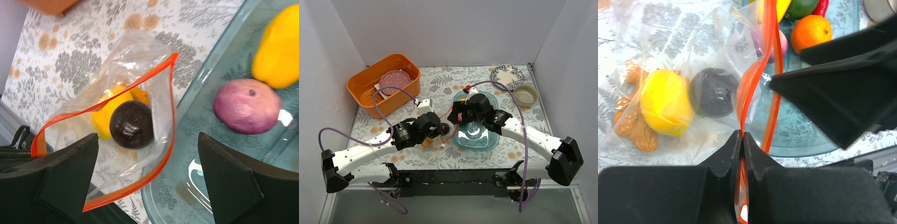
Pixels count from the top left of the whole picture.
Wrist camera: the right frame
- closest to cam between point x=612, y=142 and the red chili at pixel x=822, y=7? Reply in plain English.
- Comparing point x=612, y=142 with the red chili at pixel x=822, y=7, the nearer to the camera is point x=612, y=142.
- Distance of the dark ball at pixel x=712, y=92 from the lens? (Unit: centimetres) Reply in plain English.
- Looking through the camera, the dark ball at pixel x=712, y=92 is about 25.2cm away.
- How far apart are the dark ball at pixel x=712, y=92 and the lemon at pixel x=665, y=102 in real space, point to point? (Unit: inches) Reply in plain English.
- The dark ball at pixel x=712, y=92 and the lemon at pixel x=665, y=102 sit about 2.4in from each other.
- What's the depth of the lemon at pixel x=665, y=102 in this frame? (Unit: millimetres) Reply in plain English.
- Measured from the camera, the lemon at pixel x=665, y=102 is 225mm away.
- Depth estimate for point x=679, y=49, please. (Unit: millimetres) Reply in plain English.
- Measured from the camera, point x=679, y=49 is 303mm away.
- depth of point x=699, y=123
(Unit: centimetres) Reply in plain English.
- From the viewpoint of this photo, point x=699, y=123 is 32.0cm away.
